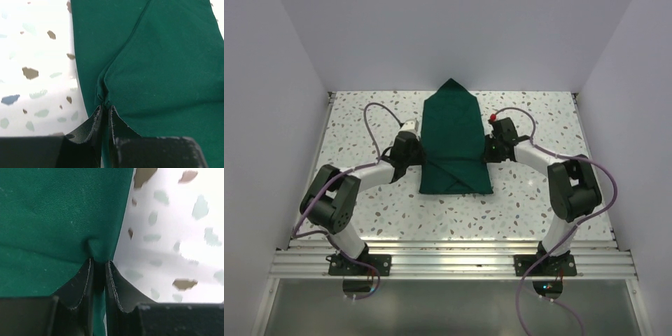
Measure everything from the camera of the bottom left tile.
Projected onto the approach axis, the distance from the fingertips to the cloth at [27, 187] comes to 6 centimeters.
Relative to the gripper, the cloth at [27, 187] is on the left.
